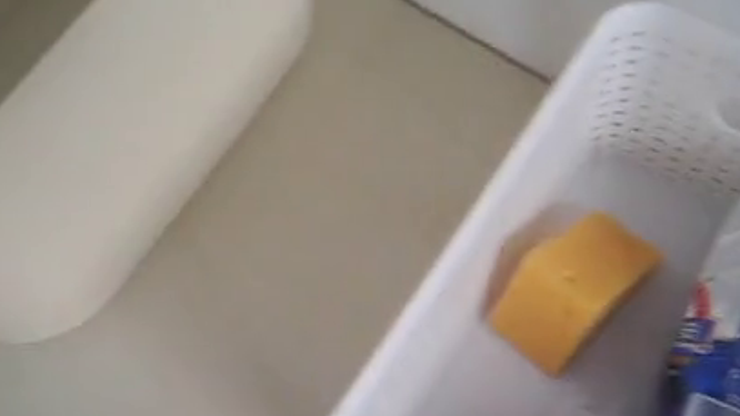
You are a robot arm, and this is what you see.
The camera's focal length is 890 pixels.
(1) How far should the jaws open to grab the yellow cheese wedge @ x=568, y=284?
Solution: 0.035 meters
(2) Along its longest axis, how long is the yellow cheese wedge @ x=568, y=284?
Solution: 0.066 meters
